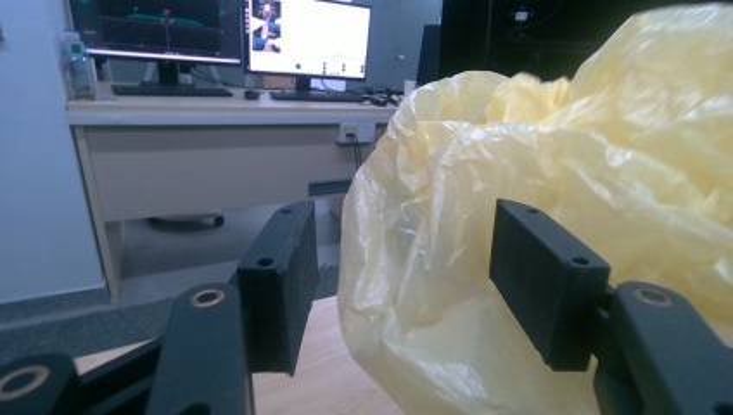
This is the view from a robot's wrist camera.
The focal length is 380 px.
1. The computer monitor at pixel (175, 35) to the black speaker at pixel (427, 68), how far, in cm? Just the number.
137.1
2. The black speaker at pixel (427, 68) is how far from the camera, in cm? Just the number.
225.4
